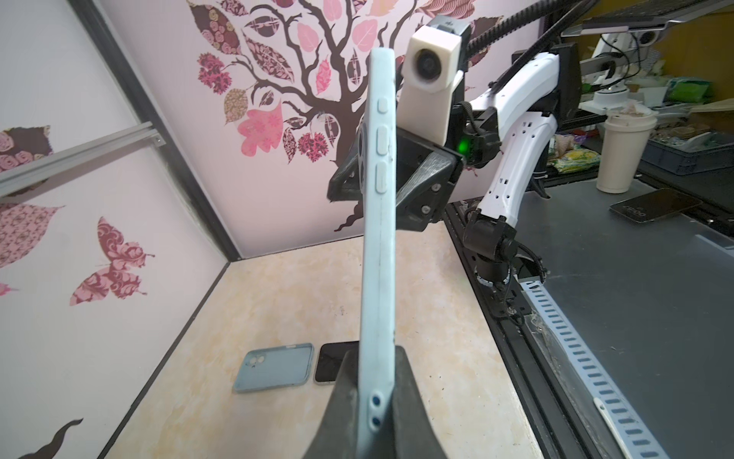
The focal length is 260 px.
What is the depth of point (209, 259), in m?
0.846
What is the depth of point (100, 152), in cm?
56.2
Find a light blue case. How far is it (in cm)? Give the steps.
Pixel: (276, 367)
Opposite edges: (238, 372), (311, 363)
Span in pixels = sqrt((311 - 238)^2 + (372 - 363)^2) = 74 px
True span ≈ 15.4 cm
Distance = focal length * true span / span in pixels = 260 * 15.4 / 74 = 54.1 cm
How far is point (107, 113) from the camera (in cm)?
61.3
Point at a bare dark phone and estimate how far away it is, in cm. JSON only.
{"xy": [332, 352], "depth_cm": 50.2}
